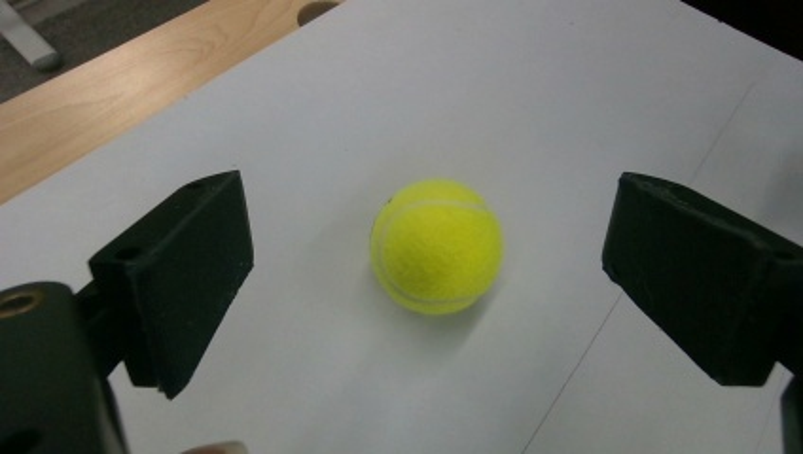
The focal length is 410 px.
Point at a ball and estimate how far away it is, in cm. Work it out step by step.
Pixel: (436, 246)
Opposite edges: (389, 294), (483, 200)
Size in pixels = √((483 − 389)² + (294 − 200)²) = 133 px
True size ≈ 6.3 cm
Distance from the camera = focal length × true size ÷ size in pixels = 410 × 6.3 ÷ 133 = 19.4 cm
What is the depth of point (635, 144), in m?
0.302
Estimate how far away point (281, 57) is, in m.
0.309
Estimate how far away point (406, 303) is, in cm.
19.9
